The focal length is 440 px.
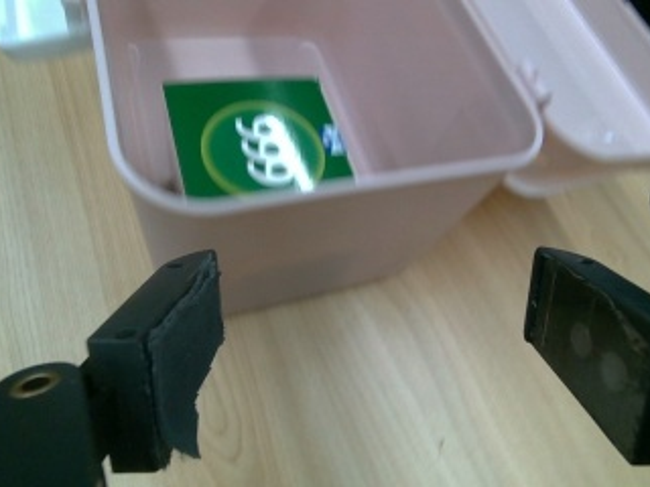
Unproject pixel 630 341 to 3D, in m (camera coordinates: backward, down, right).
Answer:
(-0.065, 0.015, 0.047)

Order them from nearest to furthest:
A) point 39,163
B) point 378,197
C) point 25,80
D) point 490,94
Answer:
point 378,197, point 490,94, point 39,163, point 25,80

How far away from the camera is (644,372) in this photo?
0.063 metres

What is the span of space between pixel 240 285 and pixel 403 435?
0.392ft

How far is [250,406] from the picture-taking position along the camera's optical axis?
22.2 cm

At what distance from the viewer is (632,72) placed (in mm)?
283

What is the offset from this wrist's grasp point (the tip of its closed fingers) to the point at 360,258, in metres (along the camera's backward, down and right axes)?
(-0.107, 0.001, 0.005)

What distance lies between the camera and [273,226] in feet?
0.518

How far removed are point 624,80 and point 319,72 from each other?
209mm

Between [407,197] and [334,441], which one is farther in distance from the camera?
[334,441]

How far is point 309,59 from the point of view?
33.2 centimetres

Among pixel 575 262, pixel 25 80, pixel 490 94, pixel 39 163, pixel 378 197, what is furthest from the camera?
pixel 25 80

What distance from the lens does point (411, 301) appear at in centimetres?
26.9

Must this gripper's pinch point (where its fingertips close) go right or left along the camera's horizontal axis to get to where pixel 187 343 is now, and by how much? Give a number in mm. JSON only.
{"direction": "left", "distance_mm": 35}

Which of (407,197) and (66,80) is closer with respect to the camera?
(407,197)

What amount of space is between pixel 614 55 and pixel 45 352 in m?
0.380

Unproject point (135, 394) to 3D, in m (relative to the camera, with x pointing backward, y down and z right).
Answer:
(-0.063, 0.021, -0.027)

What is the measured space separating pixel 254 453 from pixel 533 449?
0.156 meters

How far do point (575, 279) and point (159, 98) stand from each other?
28.1cm

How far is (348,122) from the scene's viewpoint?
0.311 meters

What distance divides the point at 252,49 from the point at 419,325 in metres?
0.230

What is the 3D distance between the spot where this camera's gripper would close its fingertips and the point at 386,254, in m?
0.115

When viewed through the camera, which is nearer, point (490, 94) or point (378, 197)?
point (378, 197)

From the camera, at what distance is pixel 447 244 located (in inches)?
11.59

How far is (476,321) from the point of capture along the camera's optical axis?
0.898ft

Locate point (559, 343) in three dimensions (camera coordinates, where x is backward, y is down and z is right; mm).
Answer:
(-83, 19, 45)

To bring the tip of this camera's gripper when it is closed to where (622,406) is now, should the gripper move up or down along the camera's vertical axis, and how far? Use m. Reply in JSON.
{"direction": "down", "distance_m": 0.019}
